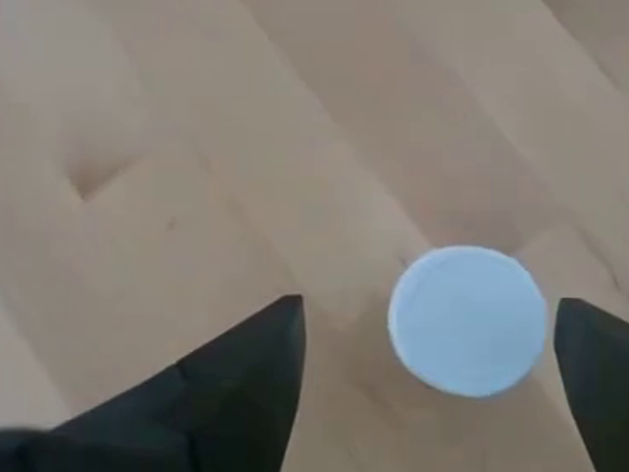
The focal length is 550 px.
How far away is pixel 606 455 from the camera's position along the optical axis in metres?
0.084

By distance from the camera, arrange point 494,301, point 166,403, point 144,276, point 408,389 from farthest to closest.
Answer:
point 144,276
point 408,389
point 494,301
point 166,403

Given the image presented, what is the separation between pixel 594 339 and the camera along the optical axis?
0.085 m

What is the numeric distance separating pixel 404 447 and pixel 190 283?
0.100 metres

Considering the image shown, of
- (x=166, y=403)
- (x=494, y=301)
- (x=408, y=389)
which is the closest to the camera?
(x=166, y=403)

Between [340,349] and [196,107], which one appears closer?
[340,349]

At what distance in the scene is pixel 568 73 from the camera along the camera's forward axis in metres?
0.202

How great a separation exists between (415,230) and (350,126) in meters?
0.048

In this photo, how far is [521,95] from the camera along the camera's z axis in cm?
20.4

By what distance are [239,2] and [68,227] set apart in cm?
11.3

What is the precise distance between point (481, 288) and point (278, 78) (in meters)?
0.131

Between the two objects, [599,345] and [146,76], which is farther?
[146,76]

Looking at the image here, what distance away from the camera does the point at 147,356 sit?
0.213 metres

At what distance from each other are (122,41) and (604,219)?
0.671 ft

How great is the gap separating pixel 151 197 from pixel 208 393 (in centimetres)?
16.6

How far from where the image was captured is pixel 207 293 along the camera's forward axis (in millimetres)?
213

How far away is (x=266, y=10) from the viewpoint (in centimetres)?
22.8

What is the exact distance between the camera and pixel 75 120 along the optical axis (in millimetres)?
234

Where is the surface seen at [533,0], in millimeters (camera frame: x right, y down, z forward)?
(87, -94, 209)

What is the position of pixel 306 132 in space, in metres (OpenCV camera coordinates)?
(-0.002, -0.040, 0.216)

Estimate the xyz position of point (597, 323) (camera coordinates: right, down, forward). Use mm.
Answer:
(46, 14, 85)

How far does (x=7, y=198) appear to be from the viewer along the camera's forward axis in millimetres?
233

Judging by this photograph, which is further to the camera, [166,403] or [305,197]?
[305,197]
